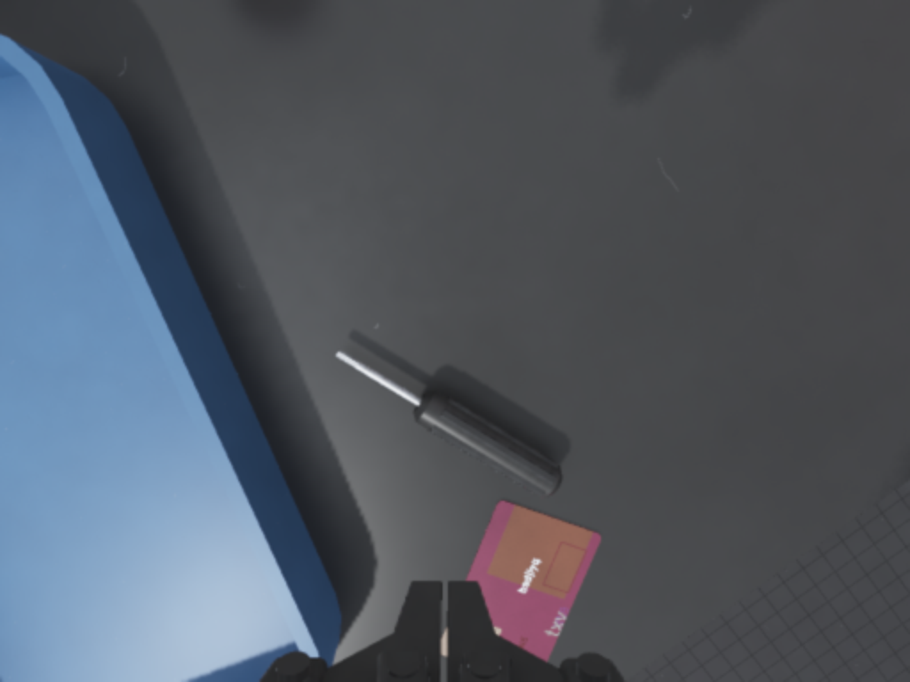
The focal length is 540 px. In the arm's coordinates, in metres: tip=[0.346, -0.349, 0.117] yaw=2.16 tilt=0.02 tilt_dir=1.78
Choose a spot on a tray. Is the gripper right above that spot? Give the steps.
Tray: pixel (118, 432)
Where the gripper would land: (442, 407)
Error right in the picture ~ -0.146 m
Error up in the picture ~ -0.017 m
Picture right, in the arm's axes = (cos(yaw), sin(yaw)) = (cos(2.16), sin(2.16)) = (-0.556, 0.831)
Picture up, in the arm's axes = (-sin(yaw), cos(yaw)) = (-0.831, -0.556)
Move = error right * picture right + error up * picture up = -0.146 * (-0.556, 0.831) + (-0.017) * (-0.831, -0.556) = (0.095, -0.112) m
Target = tip + move = (0.346, -0.349) + (0.095, -0.112) = (0.441, -0.461) m
Distance to move = sqrt(0.095**2 + (-0.112)**2) = 0.147 m
Lined up (within 0.02 m)? 0.147 >= 0.02, so no
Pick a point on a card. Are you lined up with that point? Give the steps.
Card: pixel (530, 574)
Where the gripper would land: (442, 407)
Error right in the picture ~ 0.045 m
Error up in the picture ~ -0.088 m
Picture right, in the arm's axes = (cos(yaw), sin(yaw)) = (cos(2.16), sin(2.16)) = (-0.556, 0.831)
Picture up, in the arm's axes = (-sin(yaw), cos(yaw)) = (-0.831, -0.556)
Move = error right * picture right + error up * picture up = 0.045 * (-0.556, 0.831) + (-0.088) * (-0.831, -0.556) = (0.048, 0.086) m
Target = tip + move = (0.346, -0.349) + (0.048, 0.086) = (0.394, -0.263) m
Distance to move = sqrt(0.048**2 + 0.086**2) = 0.098 m
Lined up (within 0.02 m)? 0.098 >= 0.02, so no
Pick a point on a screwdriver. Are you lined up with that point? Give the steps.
Screwdriver: pixel (477, 436)
Where the gripper would land: (442, 407)
Error right in the picture ~ 0.016 m
Error up in the picture ~ -0.012 m
Picture right, in the arm's axes = (cos(yaw), sin(yaw)) = (cos(2.16), sin(2.16)) = (-0.556, 0.831)
Picture up, in the arm's axes = (-sin(yaw), cos(yaw)) = (-0.831, -0.556)
Move = error right * picture right + error up * picture up = 0.016 * (-0.556, 0.831) + (-0.012) * (-0.831, -0.556) = (0.001, 0.020) m
Target = tip + move = (0.346, -0.349) + (0.001, 0.020) = (0.347, -0.329) m
Distance to move = sqrt(0.001**2 + 0.020**2) = 0.02002 m
Lined up (within 0.02 m)? 0.02002 >= 0.02, so no
